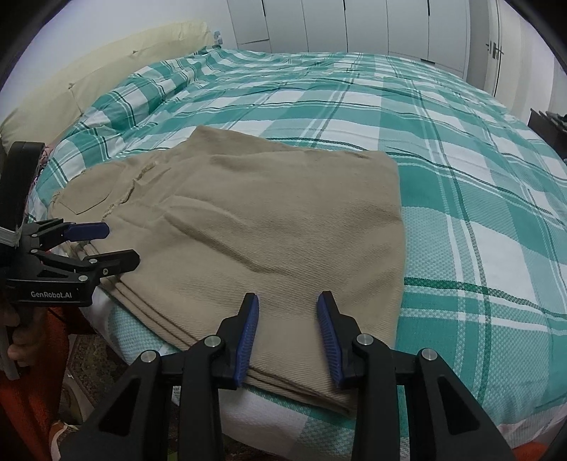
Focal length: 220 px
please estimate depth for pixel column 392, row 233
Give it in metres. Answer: 0.132
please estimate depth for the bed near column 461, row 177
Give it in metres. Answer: 0.188
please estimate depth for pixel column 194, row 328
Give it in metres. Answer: 0.109
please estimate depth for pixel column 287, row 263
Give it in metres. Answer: 0.131
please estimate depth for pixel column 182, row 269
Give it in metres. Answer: 0.140
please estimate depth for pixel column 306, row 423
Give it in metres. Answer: 0.082
